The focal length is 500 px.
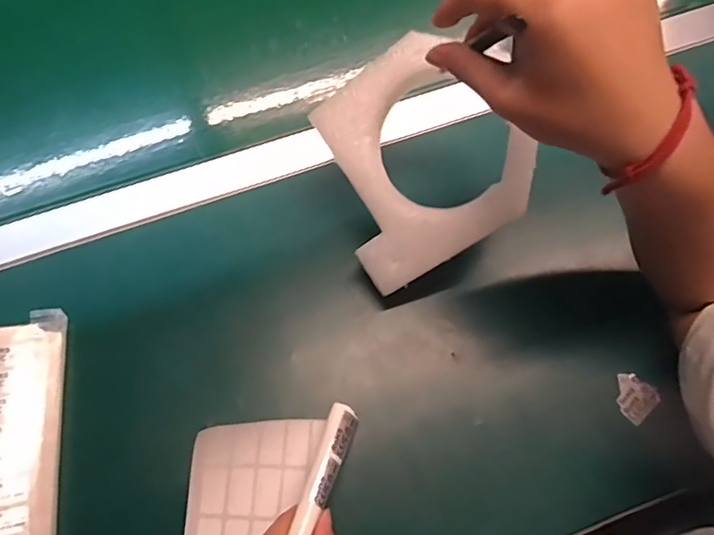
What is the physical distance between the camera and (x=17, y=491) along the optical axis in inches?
13.56

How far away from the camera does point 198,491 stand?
35.2 cm

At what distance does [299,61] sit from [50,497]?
115.6cm

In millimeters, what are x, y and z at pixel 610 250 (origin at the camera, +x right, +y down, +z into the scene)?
(212, -15, 415)

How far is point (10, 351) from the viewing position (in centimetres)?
37.6

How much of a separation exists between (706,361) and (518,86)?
21.1 cm

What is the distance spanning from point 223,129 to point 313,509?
34.1 cm

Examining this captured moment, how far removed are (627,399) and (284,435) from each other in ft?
0.860

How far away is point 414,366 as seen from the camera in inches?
15.76

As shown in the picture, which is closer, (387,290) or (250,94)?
(387,290)

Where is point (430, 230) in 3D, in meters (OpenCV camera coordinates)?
(0.055, -0.028, 0.371)

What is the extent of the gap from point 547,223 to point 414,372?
174mm

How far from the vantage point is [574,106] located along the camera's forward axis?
22.7 cm

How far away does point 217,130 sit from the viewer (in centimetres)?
47.3

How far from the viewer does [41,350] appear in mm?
385

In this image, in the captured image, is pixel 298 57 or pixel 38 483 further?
pixel 298 57

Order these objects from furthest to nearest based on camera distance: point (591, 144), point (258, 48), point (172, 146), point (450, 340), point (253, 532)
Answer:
point (258, 48), point (172, 146), point (450, 340), point (253, 532), point (591, 144)

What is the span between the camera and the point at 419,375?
0.400m

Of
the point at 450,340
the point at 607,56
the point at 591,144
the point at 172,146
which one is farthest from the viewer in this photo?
the point at 172,146

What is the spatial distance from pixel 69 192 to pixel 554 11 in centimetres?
42.7

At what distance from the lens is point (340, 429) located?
356 millimetres

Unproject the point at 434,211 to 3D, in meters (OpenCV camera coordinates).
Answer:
(0.058, -0.042, 0.371)
